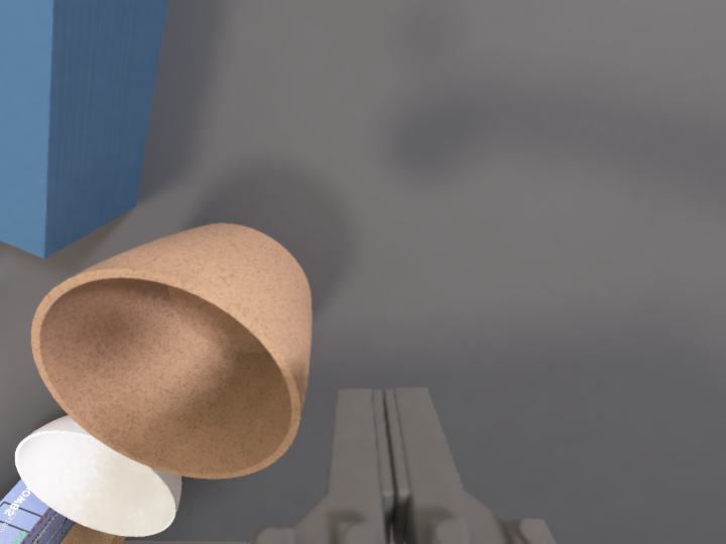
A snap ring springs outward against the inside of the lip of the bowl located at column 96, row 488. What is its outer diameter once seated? 11.6 cm
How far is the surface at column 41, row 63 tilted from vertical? 90°
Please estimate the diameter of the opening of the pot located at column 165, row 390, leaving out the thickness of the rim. 11.6 cm
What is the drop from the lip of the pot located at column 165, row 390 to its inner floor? 7.9 cm
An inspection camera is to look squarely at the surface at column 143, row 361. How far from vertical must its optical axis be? 79°
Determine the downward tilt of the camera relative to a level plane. 60°
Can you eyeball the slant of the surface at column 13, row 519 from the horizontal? 90°
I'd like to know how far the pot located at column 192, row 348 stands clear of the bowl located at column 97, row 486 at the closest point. 6.7 cm
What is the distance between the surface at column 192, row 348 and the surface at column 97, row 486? 18.9 cm
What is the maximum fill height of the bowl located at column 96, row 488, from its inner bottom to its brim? 4.0 cm
